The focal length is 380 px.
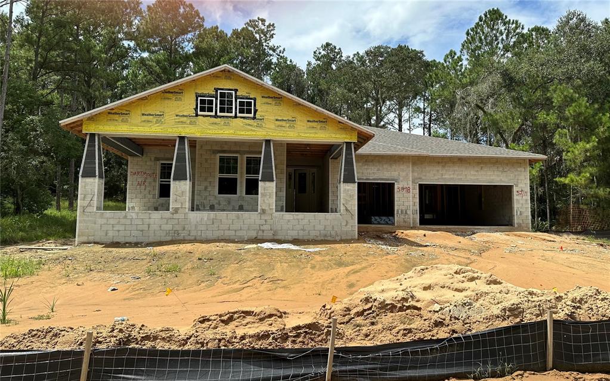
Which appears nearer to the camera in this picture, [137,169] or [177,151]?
[177,151]

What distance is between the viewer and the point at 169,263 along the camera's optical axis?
1042 cm

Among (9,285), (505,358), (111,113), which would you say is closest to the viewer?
(505,358)

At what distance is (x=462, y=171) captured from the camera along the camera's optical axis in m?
18.2

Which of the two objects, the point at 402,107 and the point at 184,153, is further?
the point at 402,107

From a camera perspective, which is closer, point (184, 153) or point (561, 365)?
point (561, 365)

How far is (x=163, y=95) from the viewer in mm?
13531

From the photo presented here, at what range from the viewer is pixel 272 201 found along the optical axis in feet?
44.9

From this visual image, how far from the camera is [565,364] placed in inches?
187

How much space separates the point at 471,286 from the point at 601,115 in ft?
62.8

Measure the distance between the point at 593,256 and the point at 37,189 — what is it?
2397 cm

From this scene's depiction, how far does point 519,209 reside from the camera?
720 inches

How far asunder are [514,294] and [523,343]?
160cm

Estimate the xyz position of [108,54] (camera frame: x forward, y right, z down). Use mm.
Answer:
(31297, -15971, -11068)

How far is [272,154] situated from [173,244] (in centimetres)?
460

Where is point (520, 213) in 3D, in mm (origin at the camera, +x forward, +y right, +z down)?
(18266, 10256, 1077)

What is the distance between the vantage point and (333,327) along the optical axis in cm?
419

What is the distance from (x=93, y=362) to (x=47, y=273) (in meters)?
7.12

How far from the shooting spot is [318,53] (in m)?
45.4

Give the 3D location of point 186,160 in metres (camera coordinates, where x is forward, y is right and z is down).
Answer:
(13.41, -4.14, -1.04)

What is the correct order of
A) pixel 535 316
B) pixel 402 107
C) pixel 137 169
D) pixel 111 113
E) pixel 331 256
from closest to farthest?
pixel 535 316, pixel 331 256, pixel 111 113, pixel 137 169, pixel 402 107

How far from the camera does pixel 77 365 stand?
12.8 ft

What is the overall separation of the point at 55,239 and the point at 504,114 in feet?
85.5
